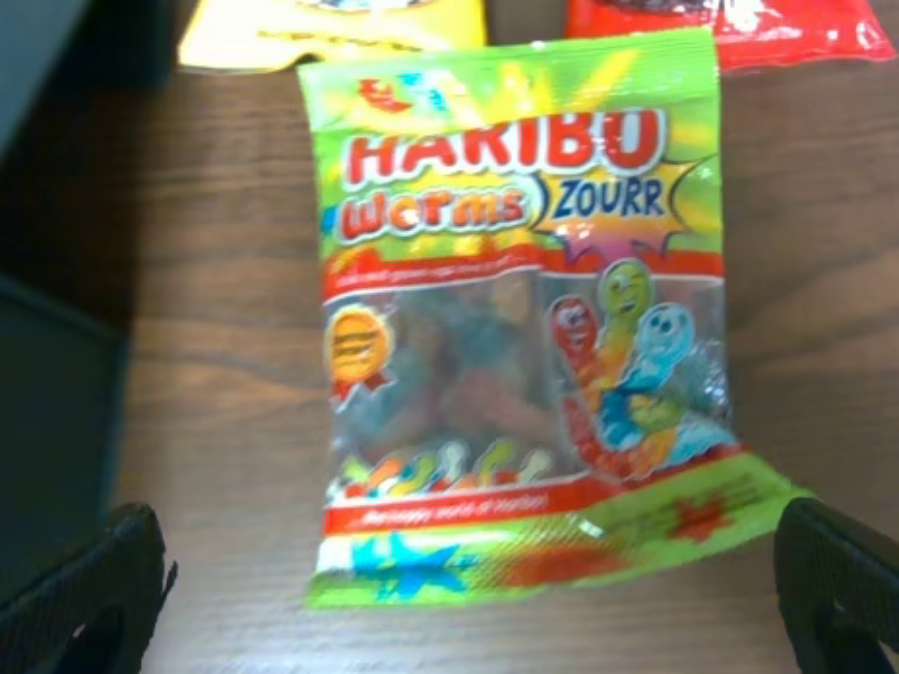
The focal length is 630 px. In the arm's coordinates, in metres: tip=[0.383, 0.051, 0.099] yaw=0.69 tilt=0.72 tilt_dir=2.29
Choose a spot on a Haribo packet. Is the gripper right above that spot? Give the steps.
Haribo packet: pixel (545, 467)
Spot straight below the gripper: (467, 531)
Gap right in the picture ≈ 0.023 m
Gap up in the picture ≈ 0.019 m
Picture right, in the arm's axes = (cos(yaw), sin(yaw)) = (cos(0.69), sin(0.69)) = (0.771, 0.637)
Picture up, in the arm's axes = (-sin(yaw), cos(yaw)) = (-0.637, 0.771)
Move = gap right * picture right + gap up * picture up = 0.023 * (0.771, 0.637) + 0.019 * (-0.637, 0.771) = (0.006, 0.029) m
New position = tip + move = (0.383, 0.051) + (0.006, 0.029) = (0.389, 0.080) m
Distance to move = sqrt(0.006^2 + 0.029^2) = 0.030 m
Lined up (within 0.02 m)? 0.030 >= 0.02, so no
